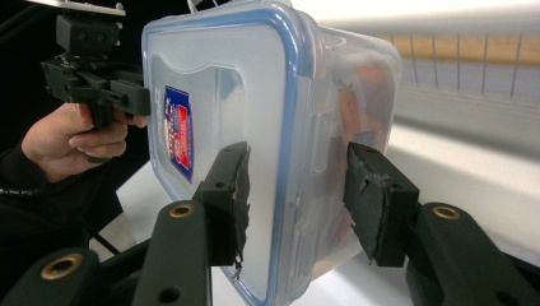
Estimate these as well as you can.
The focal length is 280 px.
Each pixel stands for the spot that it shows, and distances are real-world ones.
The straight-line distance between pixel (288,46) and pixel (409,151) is 27.2 cm.
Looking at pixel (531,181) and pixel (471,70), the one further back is pixel (471,70).
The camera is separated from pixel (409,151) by 30.7 cm.
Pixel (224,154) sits 9.4 cm from the camera.
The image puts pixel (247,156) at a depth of 10.6 cm.
